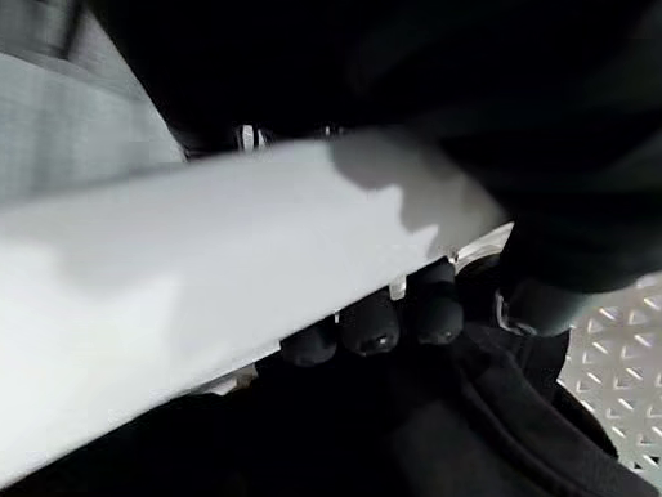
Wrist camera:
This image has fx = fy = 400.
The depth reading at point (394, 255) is 7.9 cm.
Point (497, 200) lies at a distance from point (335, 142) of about 3.6 cm.
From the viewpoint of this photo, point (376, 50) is 5.5 cm away.
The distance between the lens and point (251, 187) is 6.5 cm.
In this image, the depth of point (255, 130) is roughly 10.6 cm.
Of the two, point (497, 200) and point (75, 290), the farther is point (497, 200).
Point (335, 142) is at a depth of 7.1 cm.
